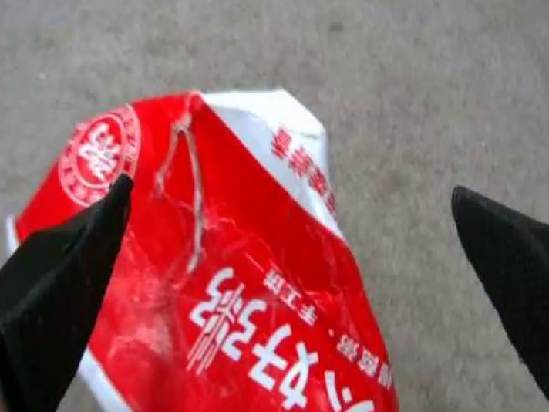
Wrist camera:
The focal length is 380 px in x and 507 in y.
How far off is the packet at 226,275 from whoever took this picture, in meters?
Close to 0.146 m.
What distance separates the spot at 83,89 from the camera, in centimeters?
Depth: 24.9 cm.
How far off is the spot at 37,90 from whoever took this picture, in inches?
The camera is 9.5 in from the spot at 37,90.
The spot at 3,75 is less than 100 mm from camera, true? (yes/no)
No.
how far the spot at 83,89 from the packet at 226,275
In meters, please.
It's about 0.170 m.
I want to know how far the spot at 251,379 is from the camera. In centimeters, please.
13.8 cm or so.
